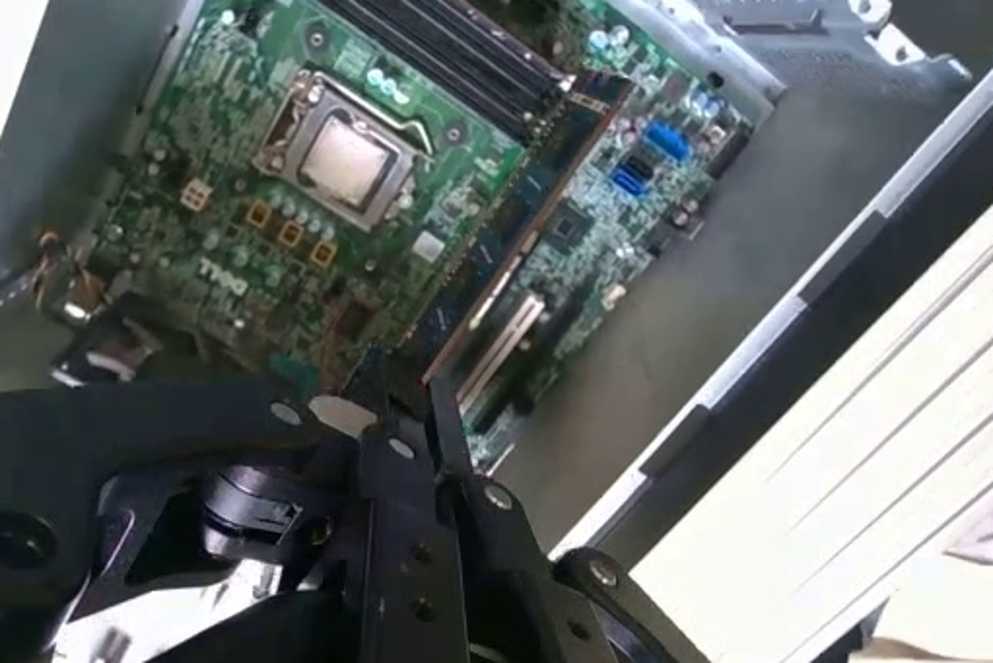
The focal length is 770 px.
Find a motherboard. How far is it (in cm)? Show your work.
Position in the image: (377, 162)
Edges: (182, 44), (626, 286)
Size in the image = √((626 − 182)² + (286 − 44)²) = 506 px
True size ≈ 24.5 cm
Distance from the camera = focal length × true size ÷ size in the image = 770 × 24.5 ÷ 506 = 37.3 cm
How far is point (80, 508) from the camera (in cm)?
7.5
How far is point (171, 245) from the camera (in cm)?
39.2
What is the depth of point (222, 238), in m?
0.390
